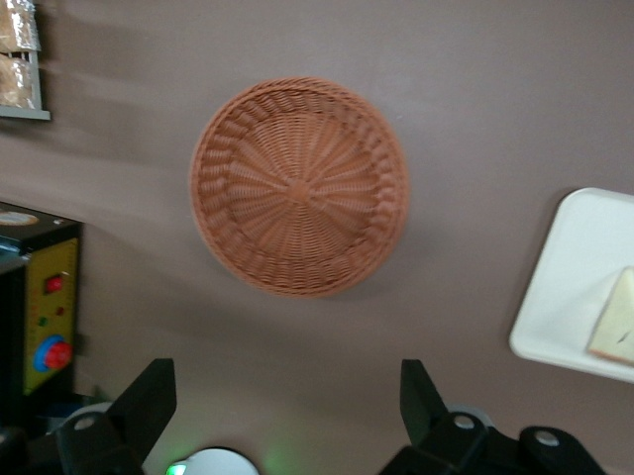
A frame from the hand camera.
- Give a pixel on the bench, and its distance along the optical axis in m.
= Not in frame.
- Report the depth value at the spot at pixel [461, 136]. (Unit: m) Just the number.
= 0.523
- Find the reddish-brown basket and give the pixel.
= [298, 186]
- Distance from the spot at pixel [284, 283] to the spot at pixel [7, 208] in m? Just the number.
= 0.450
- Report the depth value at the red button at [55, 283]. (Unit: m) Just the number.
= 0.580
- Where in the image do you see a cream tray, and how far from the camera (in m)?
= [580, 257], 0.547 m
